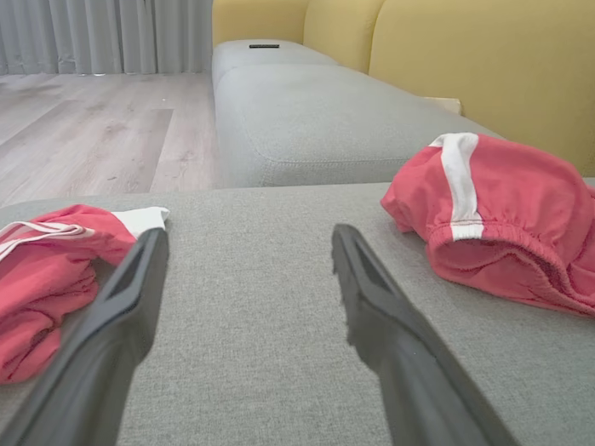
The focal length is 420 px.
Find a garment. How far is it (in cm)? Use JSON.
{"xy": [532, 238], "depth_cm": 29.1}
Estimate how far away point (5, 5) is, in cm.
340.5
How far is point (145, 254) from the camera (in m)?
0.092
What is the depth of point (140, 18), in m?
3.542
